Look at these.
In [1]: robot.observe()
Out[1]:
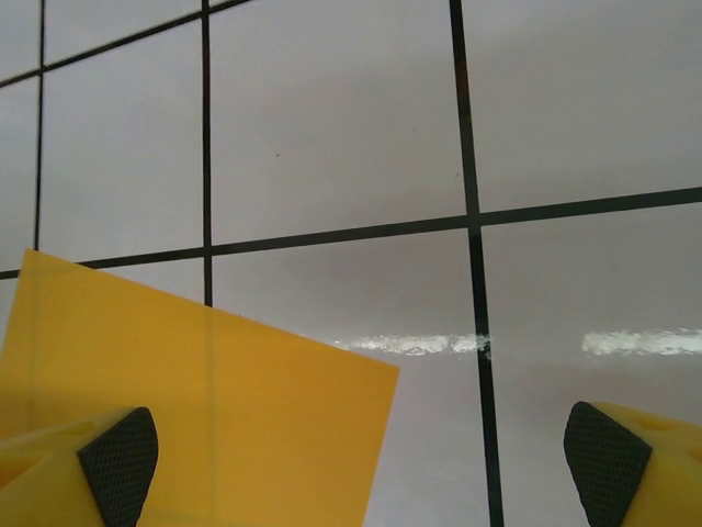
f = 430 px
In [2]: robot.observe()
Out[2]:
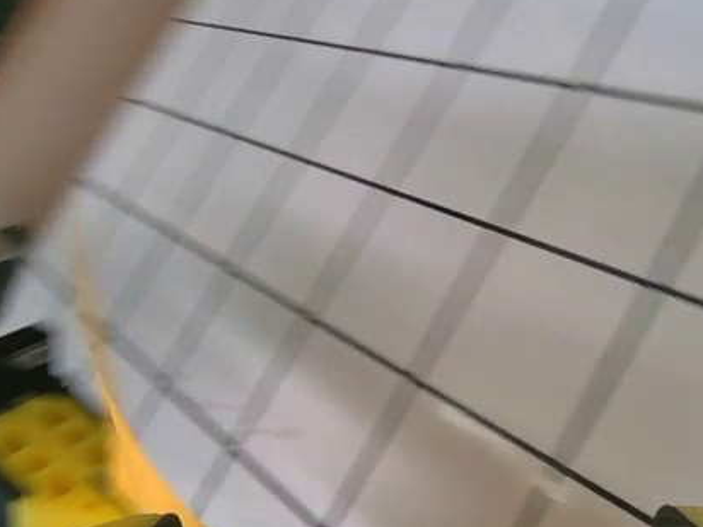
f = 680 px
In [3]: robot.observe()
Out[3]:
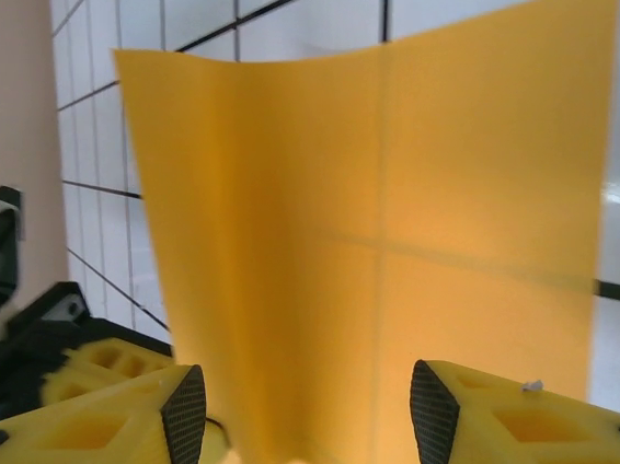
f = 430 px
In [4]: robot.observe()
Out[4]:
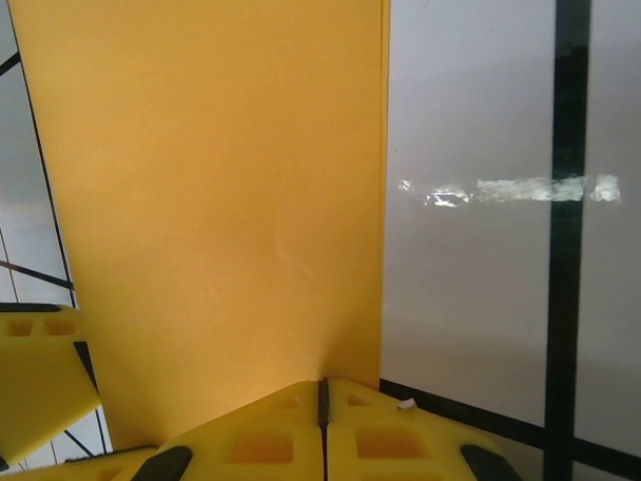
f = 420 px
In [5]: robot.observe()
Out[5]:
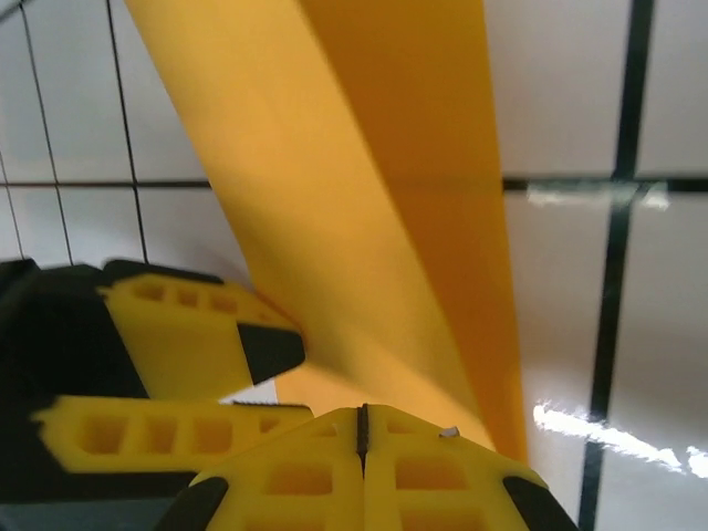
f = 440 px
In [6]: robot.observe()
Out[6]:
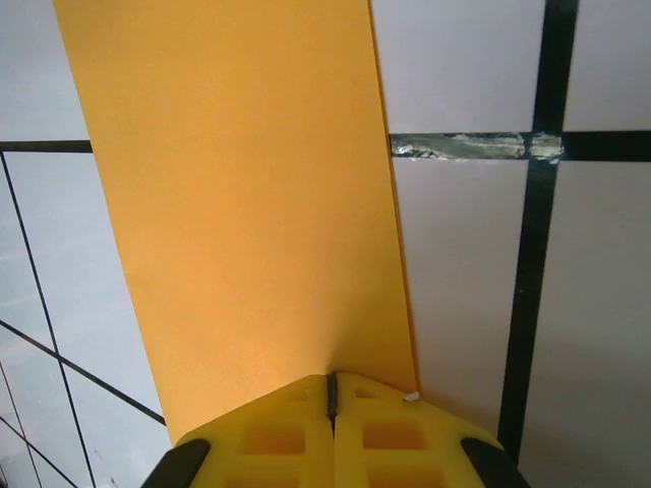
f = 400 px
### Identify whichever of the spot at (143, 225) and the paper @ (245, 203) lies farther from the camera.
the spot at (143, 225)

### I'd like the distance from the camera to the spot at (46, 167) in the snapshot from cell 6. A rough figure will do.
Its depth is about 145 millimetres.

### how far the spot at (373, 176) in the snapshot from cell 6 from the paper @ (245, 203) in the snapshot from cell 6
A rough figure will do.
That's roughly 34 millimetres.

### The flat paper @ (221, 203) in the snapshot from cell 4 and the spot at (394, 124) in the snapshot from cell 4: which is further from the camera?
the flat paper @ (221, 203) in the snapshot from cell 4

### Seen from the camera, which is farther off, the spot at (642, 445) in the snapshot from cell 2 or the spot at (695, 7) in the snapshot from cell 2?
The spot at (695, 7) in the snapshot from cell 2, I'd say.

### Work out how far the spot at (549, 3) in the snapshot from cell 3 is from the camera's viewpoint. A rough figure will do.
Roughly 108 millimetres.

